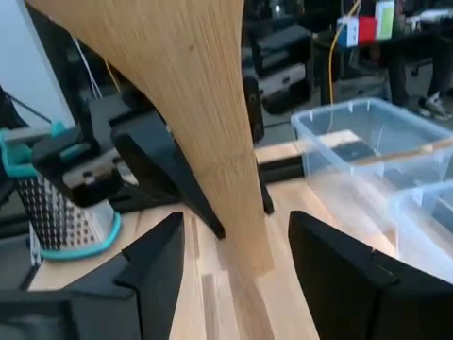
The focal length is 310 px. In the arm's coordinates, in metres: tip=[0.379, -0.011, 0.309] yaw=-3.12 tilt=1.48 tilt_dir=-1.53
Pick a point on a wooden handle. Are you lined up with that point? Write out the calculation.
Wooden handle: at (167, 41)
Going straight down, the gripper lands at: (242, 223)
Gap right in the image ≈ -0.009 m
Gap up in the image ≈ -0.008 m (measured in the arm's xy plane; from this camera angle, the point appears above the landing spot)
Image right, in the arm's axes = (cos(yaw), sin(yaw)) = (cos(-3.12), sin(-3.12)) = (-1.000, -0.022)
Image up, in the arm's axes = (-sin(yaw), cos(yaw)) = (0.022, -1.000)
Move = gap right × image right + gap up × image up = -0.009 × (-1.000, -0.022) + (-0.008) × (0.022, -1.000) = (0.009, 0.008) m
Goal = tip + move = (0.379, -0.011) + (0.009, 0.008) = (0.388, -0.003) m
Length of the move = √(0.009² + 0.008²) = 0.012 m
Lined up (within 0.02 m)? 0.012 < 0.02, so yes
